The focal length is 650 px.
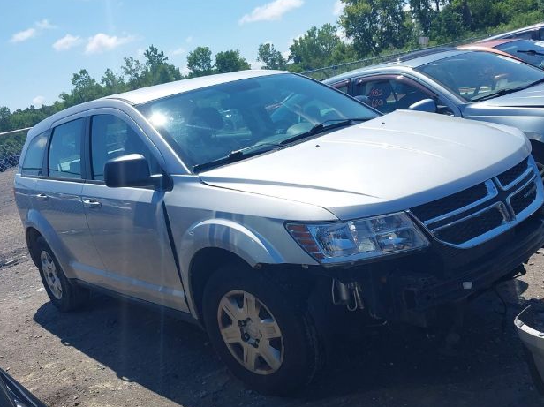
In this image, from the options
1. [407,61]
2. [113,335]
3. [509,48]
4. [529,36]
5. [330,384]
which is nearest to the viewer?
[330,384]

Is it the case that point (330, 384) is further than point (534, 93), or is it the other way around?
point (534, 93)

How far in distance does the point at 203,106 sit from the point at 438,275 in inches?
83.9

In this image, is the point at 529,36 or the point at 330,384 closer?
the point at 330,384

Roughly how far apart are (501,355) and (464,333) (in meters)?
0.37

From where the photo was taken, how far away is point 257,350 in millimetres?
3691

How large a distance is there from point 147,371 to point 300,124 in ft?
6.69

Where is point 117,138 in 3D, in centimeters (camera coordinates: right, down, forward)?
(-109, -46, 465)

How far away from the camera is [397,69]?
6943mm

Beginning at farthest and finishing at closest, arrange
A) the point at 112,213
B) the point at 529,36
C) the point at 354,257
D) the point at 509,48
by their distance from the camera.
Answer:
the point at 529,36, the point at 509,48, the point at 112,213, the point at 354,257

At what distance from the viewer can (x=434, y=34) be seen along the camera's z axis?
66.3m

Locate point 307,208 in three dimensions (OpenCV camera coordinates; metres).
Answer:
(0.18, 0.03, 3.26)

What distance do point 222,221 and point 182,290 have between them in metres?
0.73

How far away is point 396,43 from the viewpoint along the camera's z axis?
240 ft

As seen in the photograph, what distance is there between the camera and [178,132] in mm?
4302

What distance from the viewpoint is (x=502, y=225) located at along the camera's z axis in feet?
11.6

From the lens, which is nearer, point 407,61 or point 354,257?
point 354,257

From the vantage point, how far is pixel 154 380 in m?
4.41

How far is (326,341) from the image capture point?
11.3 feet

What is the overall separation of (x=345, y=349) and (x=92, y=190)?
86.2 inches

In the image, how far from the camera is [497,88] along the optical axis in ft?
21.9

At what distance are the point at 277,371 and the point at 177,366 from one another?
1156 millimetres

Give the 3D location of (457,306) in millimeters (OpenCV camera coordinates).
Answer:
(966, 540, 3403)
